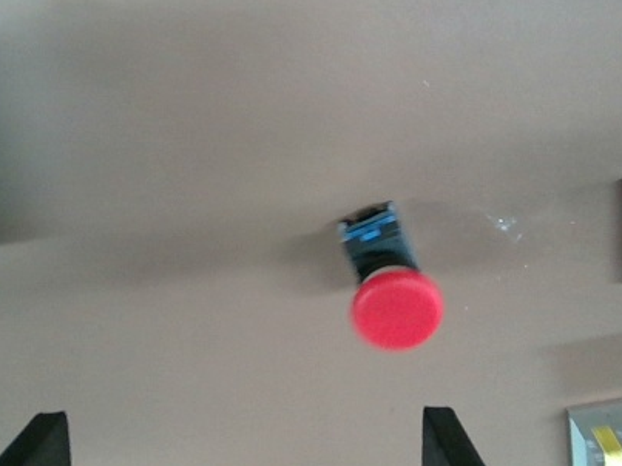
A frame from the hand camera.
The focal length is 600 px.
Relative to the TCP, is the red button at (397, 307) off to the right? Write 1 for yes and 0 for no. 1
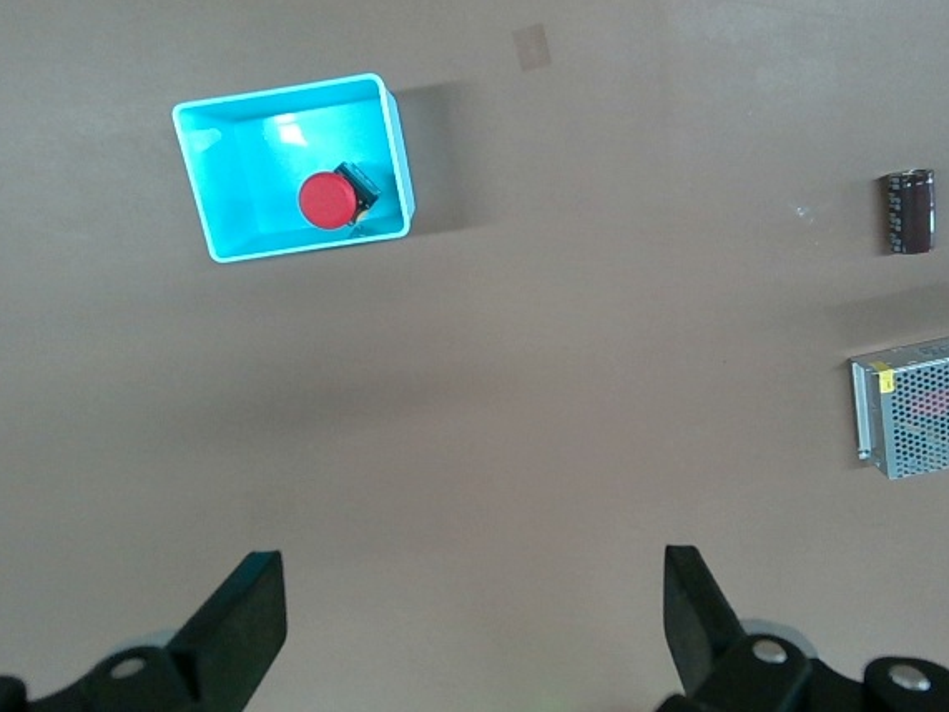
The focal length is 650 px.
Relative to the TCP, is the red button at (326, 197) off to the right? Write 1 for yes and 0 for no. 0
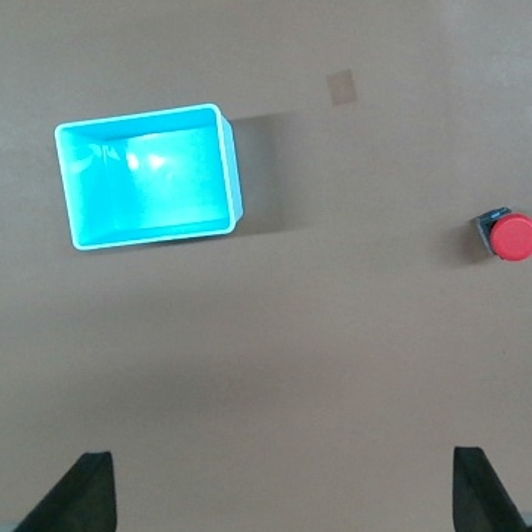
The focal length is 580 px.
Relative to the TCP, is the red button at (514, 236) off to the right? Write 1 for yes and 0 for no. 1
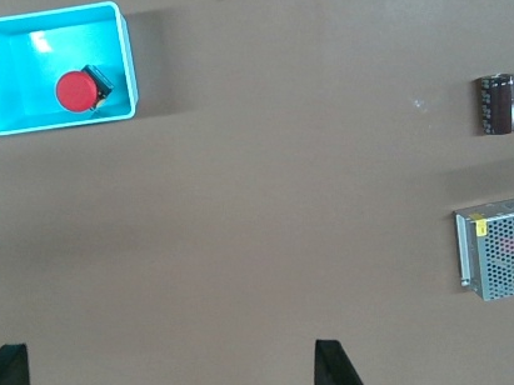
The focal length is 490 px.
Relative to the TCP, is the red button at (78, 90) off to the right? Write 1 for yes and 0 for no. 0
